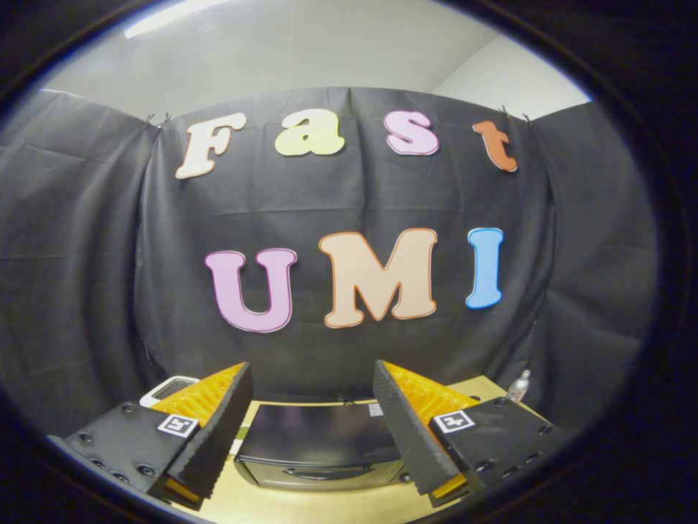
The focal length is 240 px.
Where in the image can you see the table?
[282, 506]

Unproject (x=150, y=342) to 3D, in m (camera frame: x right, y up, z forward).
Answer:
(-0.724, -0.340, 0.603)

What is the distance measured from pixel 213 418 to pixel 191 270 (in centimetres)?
71.9

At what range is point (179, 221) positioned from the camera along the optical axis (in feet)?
2.083

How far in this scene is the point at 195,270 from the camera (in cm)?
63.3

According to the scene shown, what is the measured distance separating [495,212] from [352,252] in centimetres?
56.2

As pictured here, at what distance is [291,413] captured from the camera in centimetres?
40.3

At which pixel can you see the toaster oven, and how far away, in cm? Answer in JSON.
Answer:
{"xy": [321, 447], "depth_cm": 29.0}

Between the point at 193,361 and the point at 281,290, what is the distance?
1.481ft

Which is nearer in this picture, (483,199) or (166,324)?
(166,324)

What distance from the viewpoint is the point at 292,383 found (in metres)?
0.655

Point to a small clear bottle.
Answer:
[520,386]

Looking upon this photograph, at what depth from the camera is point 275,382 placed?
0.649m

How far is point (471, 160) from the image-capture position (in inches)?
28.79

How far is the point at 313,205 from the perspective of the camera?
0.671 meters

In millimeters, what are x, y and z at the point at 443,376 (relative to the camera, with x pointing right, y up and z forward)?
(355, -457, 712)

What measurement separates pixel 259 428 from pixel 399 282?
0.565 m

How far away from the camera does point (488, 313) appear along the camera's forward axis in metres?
0.725
